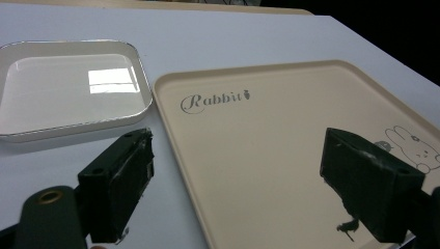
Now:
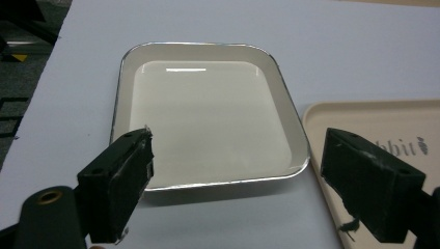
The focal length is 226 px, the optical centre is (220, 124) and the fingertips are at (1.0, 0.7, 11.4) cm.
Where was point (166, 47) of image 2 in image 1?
[40, 45]
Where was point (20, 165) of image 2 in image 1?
out of view
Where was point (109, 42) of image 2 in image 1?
out of view
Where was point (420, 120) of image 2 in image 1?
[248, 80]
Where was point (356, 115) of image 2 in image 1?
[201, 81]
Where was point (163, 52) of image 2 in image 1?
[37, 50]
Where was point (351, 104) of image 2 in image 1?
[195, 73]
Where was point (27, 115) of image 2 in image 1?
out of view
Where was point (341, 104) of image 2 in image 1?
[187, 73]
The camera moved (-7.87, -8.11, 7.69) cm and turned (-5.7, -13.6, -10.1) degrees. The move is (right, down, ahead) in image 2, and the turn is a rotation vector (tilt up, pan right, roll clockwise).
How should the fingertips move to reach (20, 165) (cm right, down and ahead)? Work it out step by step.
In image 1: out of view, so can't triangulate
Depth by eye ~ 16.1 cm
Right of the camera ~ -14.4 cm
Down from the camera ~ 2.9 cm
From the fingertips = (right, down, depth) - fingertips = (-14.4, 2.9, 16.1) - (1.0, 0.7, 11.4) = (-15.4, 2.2, 4.7) cm
Is that point where the fingertips would close? no
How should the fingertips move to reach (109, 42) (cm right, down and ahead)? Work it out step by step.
In image 1: out of view, so can't triangulate
Depth by eye ~ 25.0 cm
Right of the camera ~ -12.4 cm
Down from the camera ~ -9.2 cm
From the fingertips = (right, down, depth) - fingertips = (-12.4, -9.2, 25.0) - (1.0, 0.7, 11.4) = (-13.4, -9.9, 13.6) cm
Is that point where the fingertips would close? no
